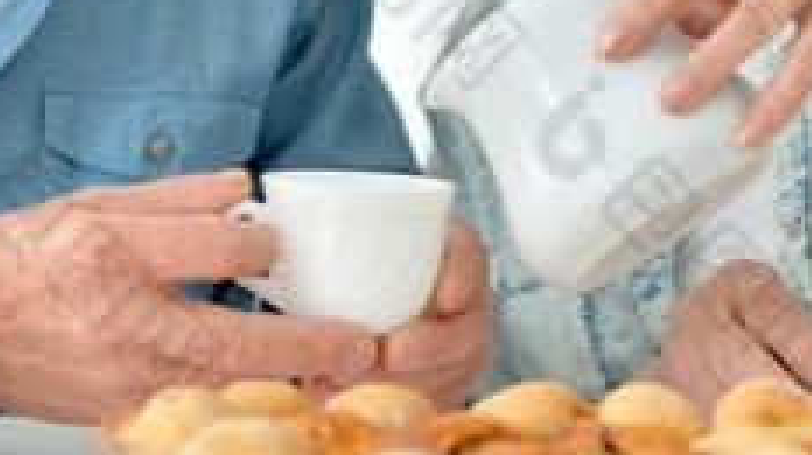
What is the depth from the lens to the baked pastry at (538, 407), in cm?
212.5
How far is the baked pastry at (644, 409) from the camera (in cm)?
212.3
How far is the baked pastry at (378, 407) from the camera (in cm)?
214.1
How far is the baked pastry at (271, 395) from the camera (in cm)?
211.8
